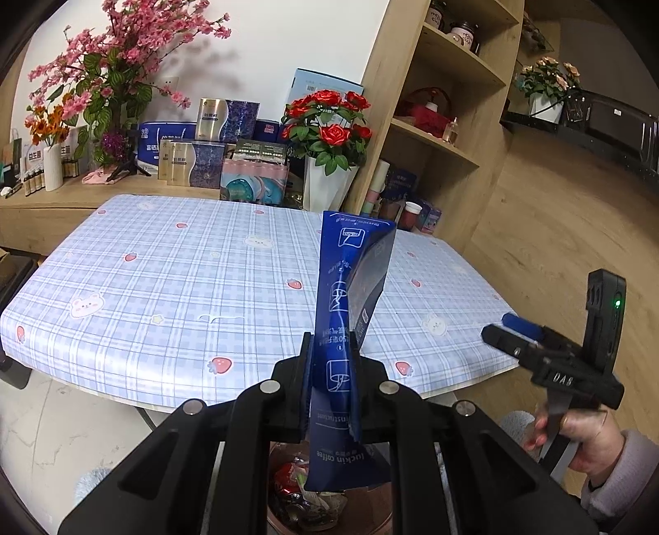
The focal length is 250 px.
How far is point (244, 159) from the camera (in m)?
0.753
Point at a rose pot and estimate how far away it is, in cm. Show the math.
Pixel: (323, 192)
Edges: (304, 182), (347, 191)
Size in the image = √((347 - 304)² + (191 - 182)²) = 44 px
Actual size ≈ 14.0 cm
Distance from the camera = focal length × actual size / size in the image = 250 × 14.0 / 44 = 79.5 cm
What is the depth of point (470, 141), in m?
0.799
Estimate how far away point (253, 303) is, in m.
0.380
